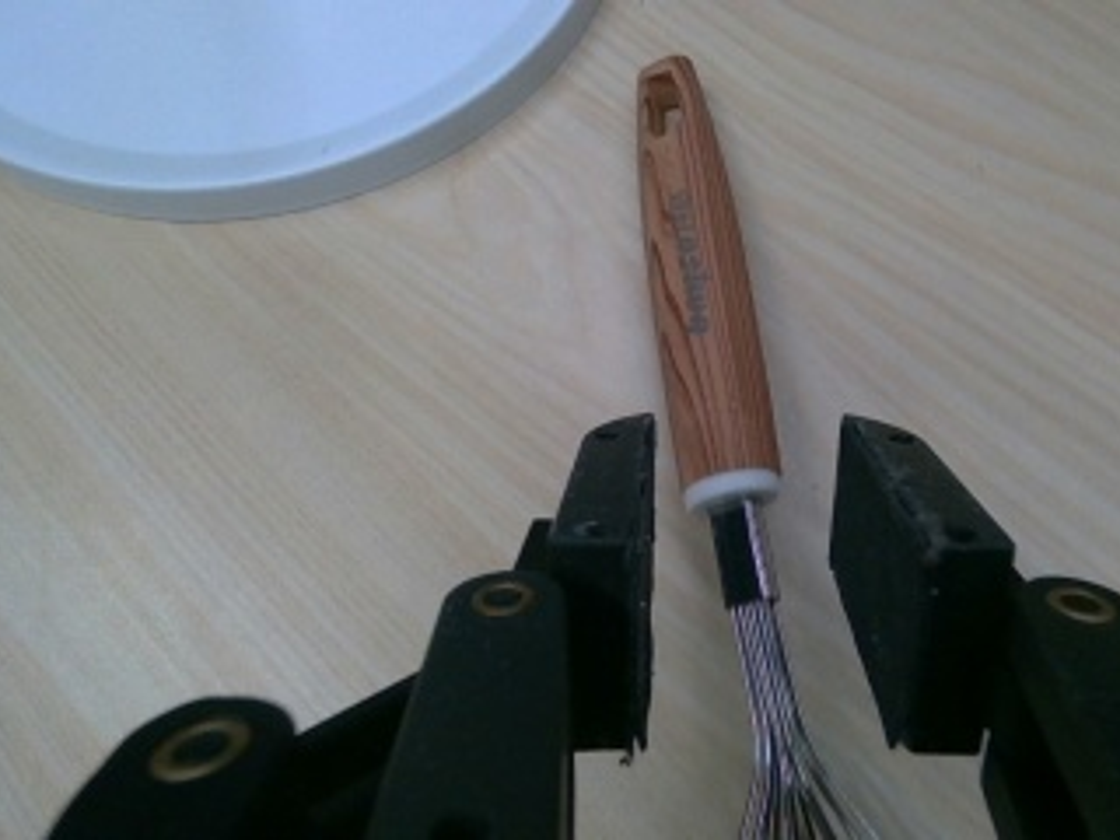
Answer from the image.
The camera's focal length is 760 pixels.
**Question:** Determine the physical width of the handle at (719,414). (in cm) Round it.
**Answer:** My estimate is 2 centimetres.

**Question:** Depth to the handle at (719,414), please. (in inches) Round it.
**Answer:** It's roughly 6 inches from the lens.

